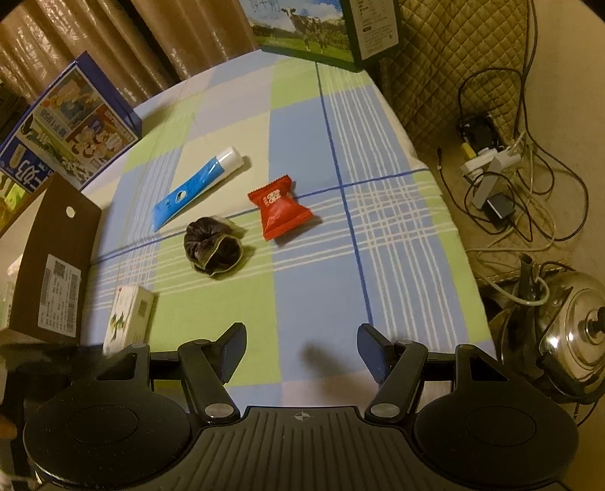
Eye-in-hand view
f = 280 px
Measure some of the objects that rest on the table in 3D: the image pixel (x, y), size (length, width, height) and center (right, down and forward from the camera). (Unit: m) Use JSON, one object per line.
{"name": "dark brown scrunchie", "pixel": [210, 243], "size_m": [0.053, 0.051, 0.033], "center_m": [-0.085, 0.000, 0.266]}
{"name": "red snack packet", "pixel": [280, 213], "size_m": [0.062, 0.047, 0.023], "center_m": [-0.023, -0.038, 0.272]}

